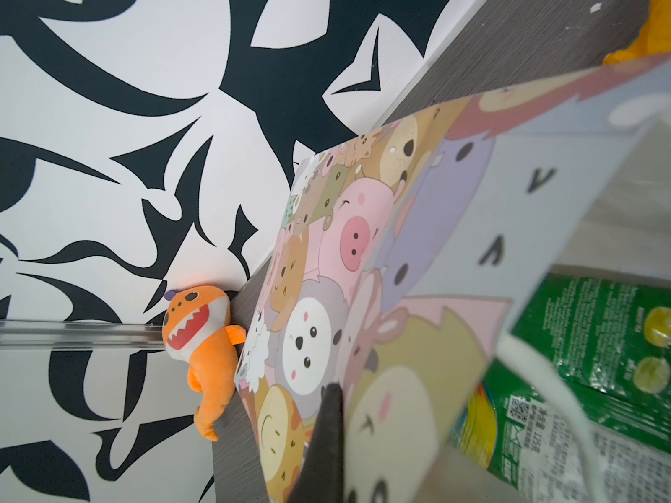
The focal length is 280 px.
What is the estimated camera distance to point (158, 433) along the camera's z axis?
1.719 ft

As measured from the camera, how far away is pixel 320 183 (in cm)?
21.7

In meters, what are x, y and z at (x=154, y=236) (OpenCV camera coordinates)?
(-0.274, -0.023, 0.435)

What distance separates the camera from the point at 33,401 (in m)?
0.449

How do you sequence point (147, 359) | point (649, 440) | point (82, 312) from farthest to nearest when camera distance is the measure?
point (147, 359)
point (82, 312)
point (649, 440)

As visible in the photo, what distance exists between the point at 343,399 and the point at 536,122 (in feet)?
0.264

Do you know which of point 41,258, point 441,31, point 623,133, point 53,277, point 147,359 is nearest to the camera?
point 623,133

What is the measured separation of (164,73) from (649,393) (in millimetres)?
443

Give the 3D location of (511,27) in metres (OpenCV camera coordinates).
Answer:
(0.175, -0.208, 0.267)

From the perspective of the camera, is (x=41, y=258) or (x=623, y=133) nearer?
(x=623, y=133)

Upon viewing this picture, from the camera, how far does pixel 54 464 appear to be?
0.428 meters

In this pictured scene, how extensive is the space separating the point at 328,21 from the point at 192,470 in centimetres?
68.9

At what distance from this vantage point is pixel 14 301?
0.438 meters

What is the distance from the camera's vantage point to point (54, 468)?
0.426 metres

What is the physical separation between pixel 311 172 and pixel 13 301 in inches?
20.52

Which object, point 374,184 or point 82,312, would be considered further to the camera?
point 82,312

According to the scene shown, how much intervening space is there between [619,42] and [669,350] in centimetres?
21.5

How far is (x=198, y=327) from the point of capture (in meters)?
0.471

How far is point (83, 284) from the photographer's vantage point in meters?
0.458

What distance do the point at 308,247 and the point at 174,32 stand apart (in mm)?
249

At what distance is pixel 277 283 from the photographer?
8.88 inches

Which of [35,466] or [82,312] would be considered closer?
[35,466]

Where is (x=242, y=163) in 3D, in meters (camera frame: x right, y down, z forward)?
(-0.129, -0.115, 0.391)
